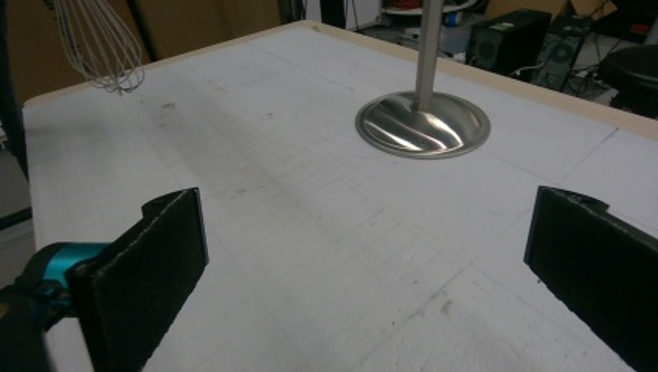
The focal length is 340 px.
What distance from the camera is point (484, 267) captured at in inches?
9.14

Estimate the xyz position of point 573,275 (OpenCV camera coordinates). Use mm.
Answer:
(55, 20, 76)

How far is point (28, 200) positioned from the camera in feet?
4.37

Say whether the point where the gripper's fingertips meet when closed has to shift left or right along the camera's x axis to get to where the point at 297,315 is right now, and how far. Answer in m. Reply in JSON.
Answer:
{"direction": "left", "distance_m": 0.029}

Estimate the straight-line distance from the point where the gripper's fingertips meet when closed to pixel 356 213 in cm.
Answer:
17.0

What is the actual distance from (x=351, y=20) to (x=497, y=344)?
262.5 centimetres

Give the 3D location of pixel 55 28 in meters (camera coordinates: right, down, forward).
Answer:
(-1.238, -0.711, 1.516)

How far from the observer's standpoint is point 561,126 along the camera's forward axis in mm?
356

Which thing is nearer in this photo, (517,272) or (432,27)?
(517,272)

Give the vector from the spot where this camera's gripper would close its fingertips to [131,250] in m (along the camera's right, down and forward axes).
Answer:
(-0.045, 0.005, -0.051)

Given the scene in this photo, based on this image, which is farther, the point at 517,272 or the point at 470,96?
the point at 470,96

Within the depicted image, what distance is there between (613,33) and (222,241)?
2.87 m

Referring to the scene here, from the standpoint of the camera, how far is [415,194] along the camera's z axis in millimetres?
293

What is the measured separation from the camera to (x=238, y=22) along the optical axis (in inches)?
75.98

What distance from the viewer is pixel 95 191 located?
33.0cm

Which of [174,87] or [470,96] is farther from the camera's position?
[174,87]

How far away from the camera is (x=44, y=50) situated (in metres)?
1.53

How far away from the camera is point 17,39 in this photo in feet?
4.77

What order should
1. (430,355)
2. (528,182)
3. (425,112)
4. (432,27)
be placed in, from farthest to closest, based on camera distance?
1. (425,112)
2. (432,27)
3. (528,182)
4. (430,355)

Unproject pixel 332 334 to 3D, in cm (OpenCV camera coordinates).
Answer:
(0.3, 9.1, 20.5)

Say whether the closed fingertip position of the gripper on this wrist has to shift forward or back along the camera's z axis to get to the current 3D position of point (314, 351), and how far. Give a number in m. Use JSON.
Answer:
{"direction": "forward", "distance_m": 0.085}

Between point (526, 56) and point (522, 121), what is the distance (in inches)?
61.34

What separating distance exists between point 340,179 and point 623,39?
107.61 inches

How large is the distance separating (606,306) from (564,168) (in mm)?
286

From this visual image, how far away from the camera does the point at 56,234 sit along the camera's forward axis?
28.8cm

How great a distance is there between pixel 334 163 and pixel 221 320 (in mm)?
178

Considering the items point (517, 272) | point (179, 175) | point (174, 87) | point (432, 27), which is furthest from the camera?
point (174, 87)
